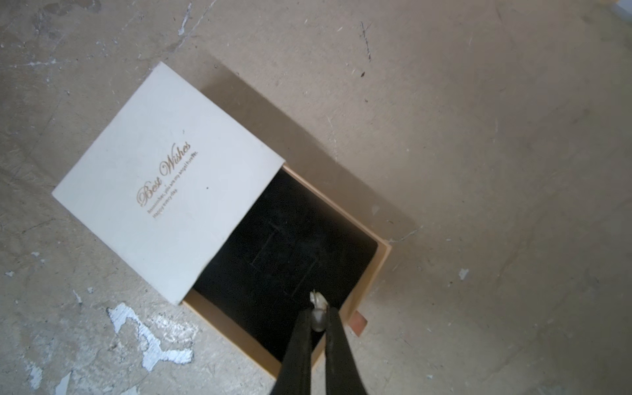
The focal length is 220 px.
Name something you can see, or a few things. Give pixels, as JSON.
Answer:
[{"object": "small silvery earring", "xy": [317, 301]}]

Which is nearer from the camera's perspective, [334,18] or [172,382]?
[172,382]

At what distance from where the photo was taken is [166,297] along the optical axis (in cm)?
11.4

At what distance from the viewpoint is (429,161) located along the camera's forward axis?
0.159 metres

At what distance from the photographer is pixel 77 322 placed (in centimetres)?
14.7

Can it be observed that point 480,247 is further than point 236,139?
Yes

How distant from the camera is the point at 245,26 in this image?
0.553ft

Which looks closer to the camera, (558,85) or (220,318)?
(220,318)

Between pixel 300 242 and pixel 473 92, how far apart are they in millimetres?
163

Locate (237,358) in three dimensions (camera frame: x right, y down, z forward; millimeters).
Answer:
(-51, 98, 145)

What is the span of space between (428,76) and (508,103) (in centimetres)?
6.1

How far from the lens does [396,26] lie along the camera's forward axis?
17.0 cm

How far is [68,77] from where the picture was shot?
164mm

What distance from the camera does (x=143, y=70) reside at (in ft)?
0.541

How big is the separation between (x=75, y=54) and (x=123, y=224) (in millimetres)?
146

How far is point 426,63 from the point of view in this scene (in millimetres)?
166

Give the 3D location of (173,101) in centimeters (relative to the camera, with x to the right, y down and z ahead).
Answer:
(-7.9, -5.0, 12.5)

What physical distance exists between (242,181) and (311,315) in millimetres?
71
